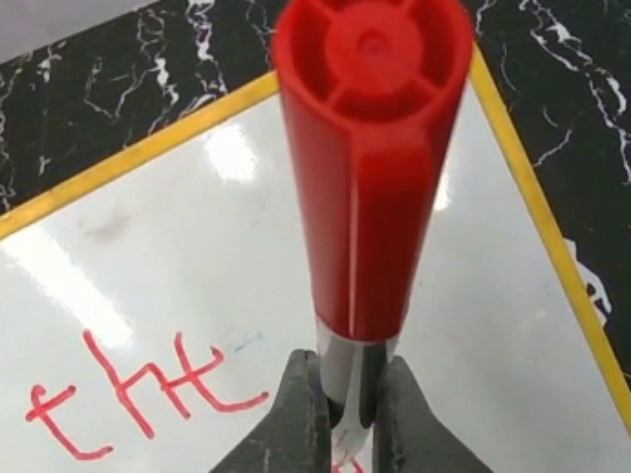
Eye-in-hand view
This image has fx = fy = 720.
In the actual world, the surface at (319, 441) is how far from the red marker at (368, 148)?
60 mm.
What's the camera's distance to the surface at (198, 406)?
218 mm.
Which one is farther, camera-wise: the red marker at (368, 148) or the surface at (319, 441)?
The surface at (319, 441).
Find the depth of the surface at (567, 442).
222 mm.
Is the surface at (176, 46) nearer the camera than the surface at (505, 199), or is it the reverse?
The surface at (505, 199).
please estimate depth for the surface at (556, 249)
209 mm.
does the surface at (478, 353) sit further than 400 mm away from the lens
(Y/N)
N.
